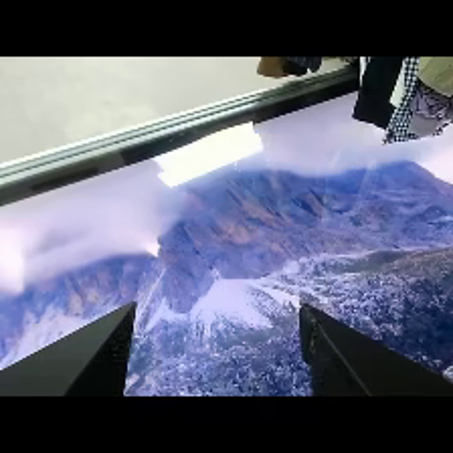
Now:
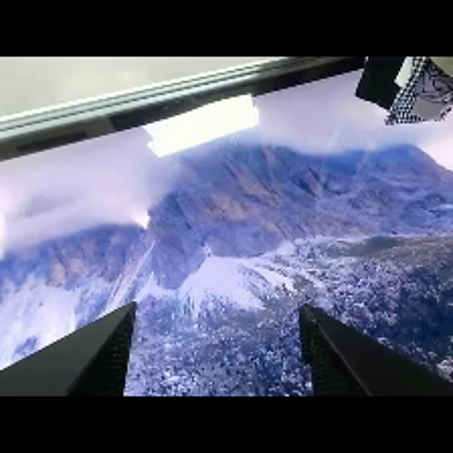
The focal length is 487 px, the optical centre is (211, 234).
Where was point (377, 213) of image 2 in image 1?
[378, 229]
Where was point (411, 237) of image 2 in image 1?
[413, 250]
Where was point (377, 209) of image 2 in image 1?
[378, 225]
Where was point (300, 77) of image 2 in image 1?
[298, 103]
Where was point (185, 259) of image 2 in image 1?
[194, 284]
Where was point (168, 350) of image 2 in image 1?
[182, 371]
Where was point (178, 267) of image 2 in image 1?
[189, 292]
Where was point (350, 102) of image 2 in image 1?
[350, 123]
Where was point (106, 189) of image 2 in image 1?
[117, 221]
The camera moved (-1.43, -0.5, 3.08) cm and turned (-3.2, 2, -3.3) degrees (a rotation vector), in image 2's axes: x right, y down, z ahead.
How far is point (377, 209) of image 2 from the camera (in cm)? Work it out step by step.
Match in image 1: (378, 225)
Lens distortion: small
Corrected for the turn = (378, 225) rotated by (3.2, -2, 3.3) degrees = (361, 207)
Parallax in x = 361 − 377 = -16 px
Pixels from centre = 361 − 211 = 150 px
Depth = (focal length × move right − pixels from centre × move ahead) / parallax = (487 × (-1.43) − 150 × 3.08) / (-16) = (-696.41 − 462) / (-16) = -1158.41 / (-16) = 72.4 cm
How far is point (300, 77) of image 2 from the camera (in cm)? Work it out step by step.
Match in image 1: (298, 103)
Lens distortion: small
Corrected for the turn = (298, 103) rotated by (3.2, -2, 3.3) degrees = (290, 79)
Parallax in x = 290 − 300 = -10 px
Pixels from centre = 290 − 211 = 79 px
Depth = (focal length × move right − pixels from centre × move ahead) / parallax = (487 × (-1.43) − 79 × 3.08) / (-10) = (-696.41 − 243.32) / (-10) = -939.73 / (-10) = 94.0 cm
